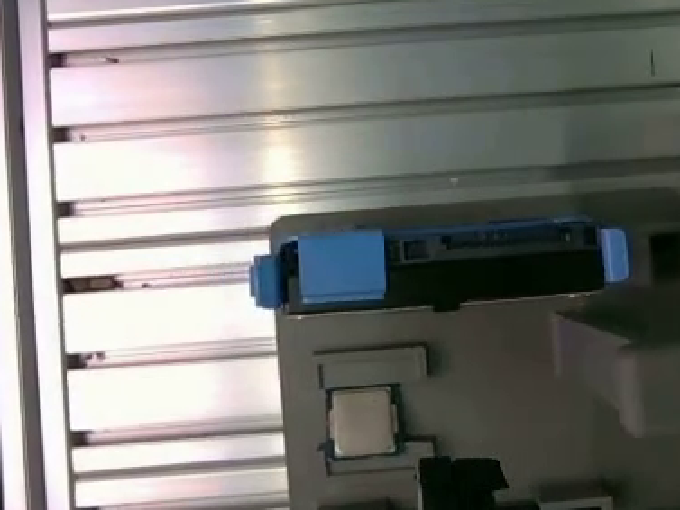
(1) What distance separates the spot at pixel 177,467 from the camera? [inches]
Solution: 15 inches.
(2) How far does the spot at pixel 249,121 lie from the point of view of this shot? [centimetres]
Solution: 39 centimetres.
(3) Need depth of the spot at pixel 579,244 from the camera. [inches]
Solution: 9 inches.
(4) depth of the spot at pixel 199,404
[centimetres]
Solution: 39 centimetres.
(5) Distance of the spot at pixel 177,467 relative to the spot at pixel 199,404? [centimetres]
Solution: 4 centimetres.
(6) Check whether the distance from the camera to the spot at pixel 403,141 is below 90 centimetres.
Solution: Yes.
